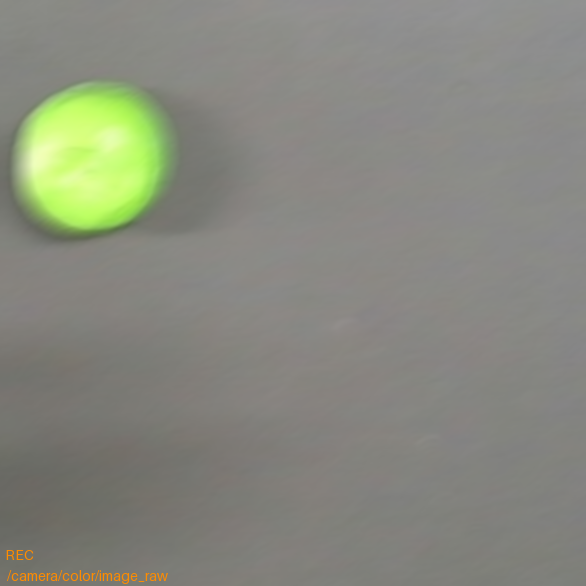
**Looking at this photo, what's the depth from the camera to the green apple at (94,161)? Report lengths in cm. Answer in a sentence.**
The green apple at (94,161) has a depth from the camera of 48.4 centimeters.

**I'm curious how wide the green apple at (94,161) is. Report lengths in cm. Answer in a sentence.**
The green apple at (94,161) is roughly 7.5 centimeters across.

